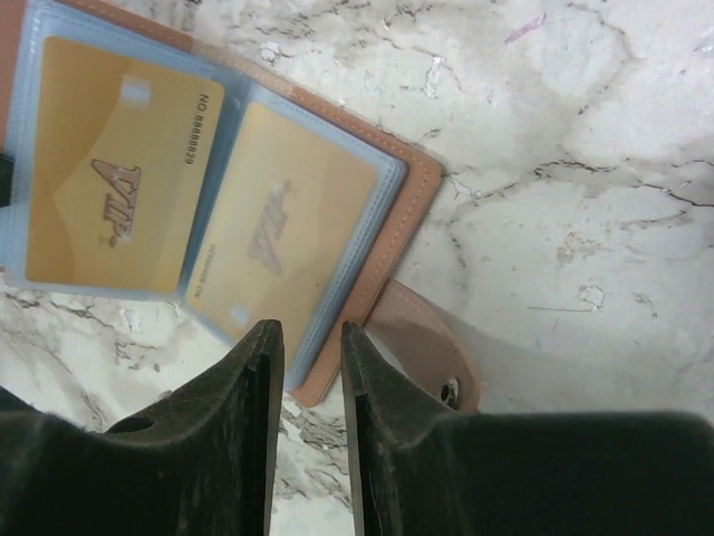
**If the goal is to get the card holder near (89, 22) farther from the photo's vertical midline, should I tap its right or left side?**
Right

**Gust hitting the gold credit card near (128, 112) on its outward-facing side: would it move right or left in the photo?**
Right

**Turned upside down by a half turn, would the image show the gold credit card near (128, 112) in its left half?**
No

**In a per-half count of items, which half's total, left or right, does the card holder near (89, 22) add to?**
Left

